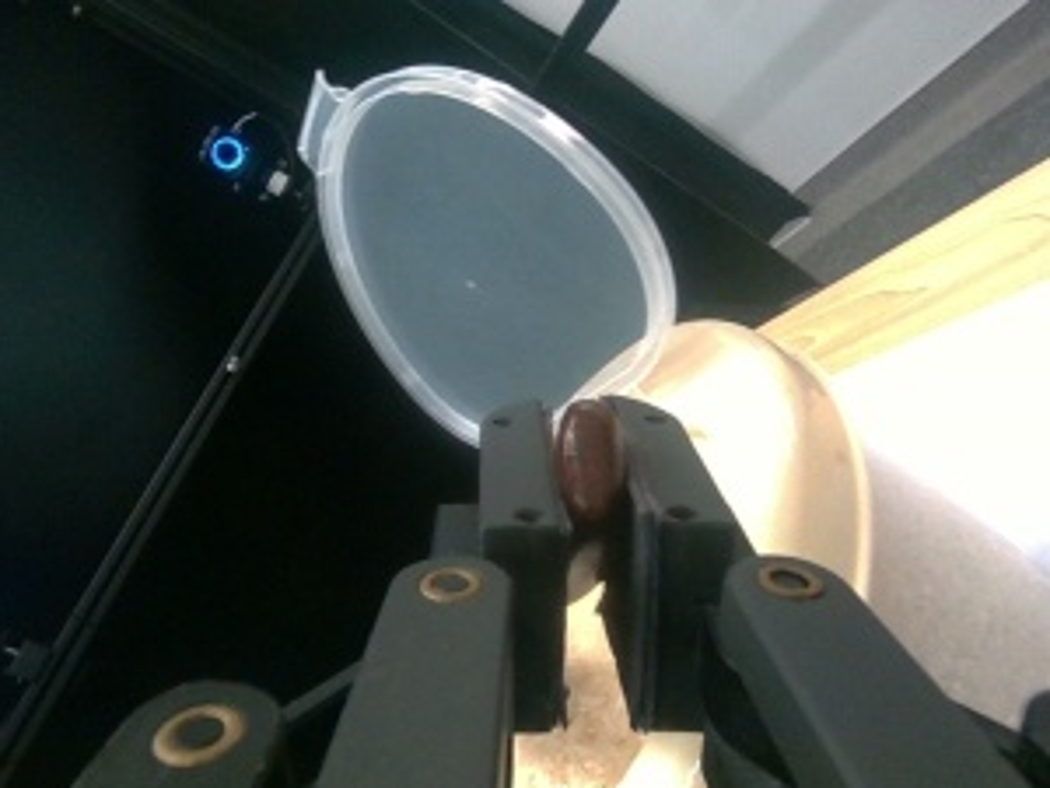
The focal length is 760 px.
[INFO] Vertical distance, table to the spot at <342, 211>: 10.3 inches
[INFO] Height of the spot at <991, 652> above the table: 2.9 inches
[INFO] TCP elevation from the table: 8.1 inches
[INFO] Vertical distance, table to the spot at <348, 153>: 10.5 inches
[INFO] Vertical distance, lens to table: 9.6 inches
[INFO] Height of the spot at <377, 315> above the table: 9.0 inches
